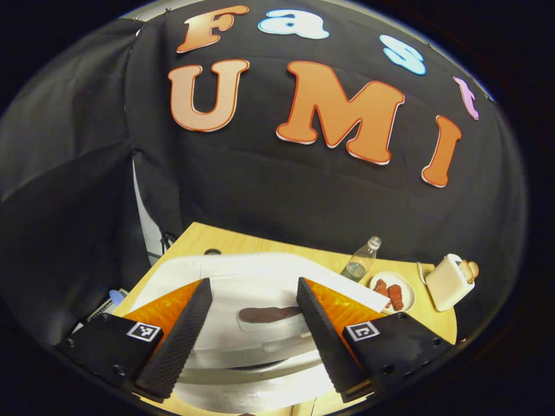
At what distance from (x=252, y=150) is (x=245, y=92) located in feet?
0.666

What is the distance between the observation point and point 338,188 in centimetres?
54.4

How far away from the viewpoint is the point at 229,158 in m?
0.548

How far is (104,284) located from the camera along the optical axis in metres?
0.477

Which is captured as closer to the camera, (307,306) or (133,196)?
(307,306)

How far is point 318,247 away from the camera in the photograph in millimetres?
679

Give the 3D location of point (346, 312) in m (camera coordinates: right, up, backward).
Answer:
(0.046, -0.074, -0.094)

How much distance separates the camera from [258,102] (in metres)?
0.436

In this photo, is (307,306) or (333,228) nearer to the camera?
(307,306)

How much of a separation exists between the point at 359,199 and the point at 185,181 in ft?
2.059

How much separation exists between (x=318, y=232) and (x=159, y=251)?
0.867 meters

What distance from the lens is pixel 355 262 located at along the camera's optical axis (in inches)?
15.16

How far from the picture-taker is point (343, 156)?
0.488 metres

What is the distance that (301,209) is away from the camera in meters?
0.604

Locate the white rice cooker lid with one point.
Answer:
(251, 271)

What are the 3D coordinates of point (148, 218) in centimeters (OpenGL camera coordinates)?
(-63.1, -6.0, -74.7)

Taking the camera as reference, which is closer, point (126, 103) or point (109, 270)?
point (126, 103)

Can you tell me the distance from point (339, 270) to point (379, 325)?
0.535 metres
